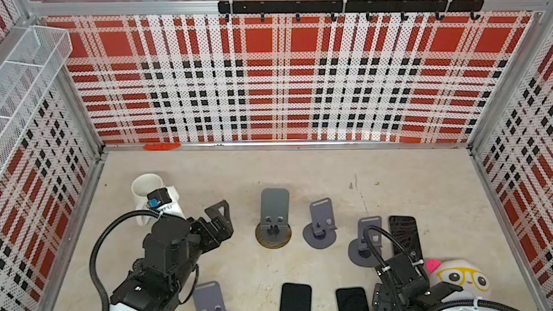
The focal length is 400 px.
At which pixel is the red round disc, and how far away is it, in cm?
(156, 147), 127.3 cm
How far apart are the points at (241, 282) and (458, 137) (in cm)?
81.7
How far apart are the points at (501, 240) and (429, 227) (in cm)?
17.6
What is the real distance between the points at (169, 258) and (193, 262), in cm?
8.5
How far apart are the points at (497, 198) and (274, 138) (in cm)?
68.7
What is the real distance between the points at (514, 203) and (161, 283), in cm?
97.4
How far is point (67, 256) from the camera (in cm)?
102.8
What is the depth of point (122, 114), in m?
1.187
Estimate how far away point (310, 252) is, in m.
1.014
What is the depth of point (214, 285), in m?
0.825
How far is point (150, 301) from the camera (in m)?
0.584
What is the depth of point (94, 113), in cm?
117.4
